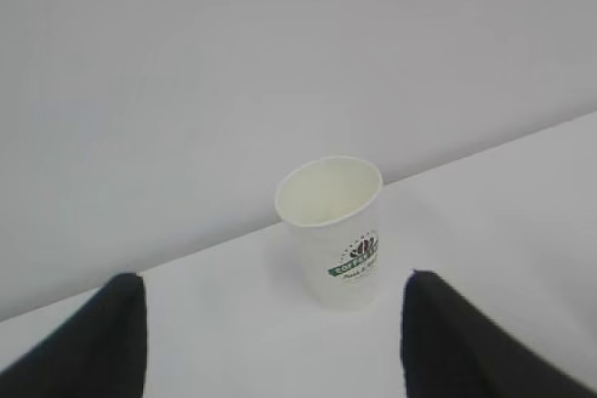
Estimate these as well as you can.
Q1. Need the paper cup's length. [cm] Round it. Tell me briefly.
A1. It measures roughly 13 centimetres.

